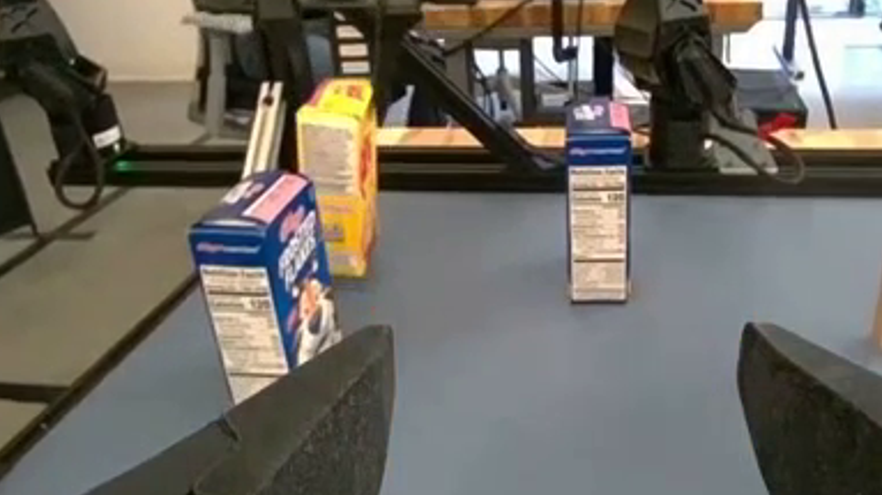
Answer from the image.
In this shot, the vertical image direction of the blue cereal box @ (259, 254) with respect to the yellow box @ (337, 116) is down.
The correct sideways move for the gripper to line up with the yellow box @ (337, 116) is to the left.
As seen in the photo, from the blue cereal box @ (259, 254) the gripper is off to the right.
